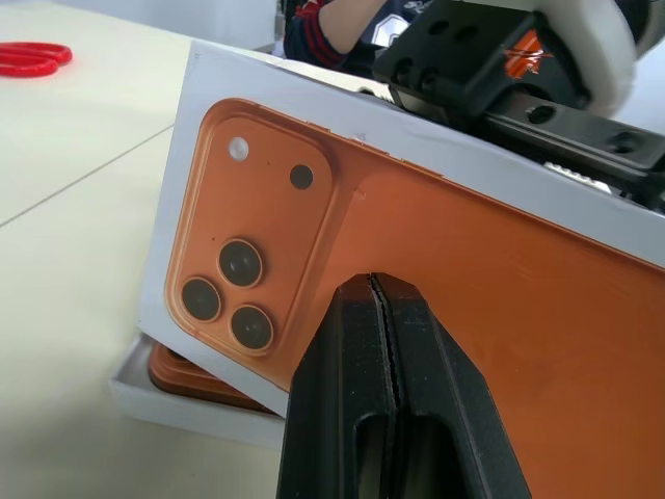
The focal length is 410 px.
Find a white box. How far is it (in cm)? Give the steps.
Location: (141, 400)
Edges: (119, 364), (250, 444)
Span in the image = sqrt((250 - 119)^2 + (444 - 364)^2) = 153 px
Actual span ≈ 5.5 cm
Depth = focal length * actual span / span in the image = 410 * 5.5 / 153 = 14.7 cm
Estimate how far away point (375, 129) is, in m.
0.097
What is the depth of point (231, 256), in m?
0.121
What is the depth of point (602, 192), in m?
0.083
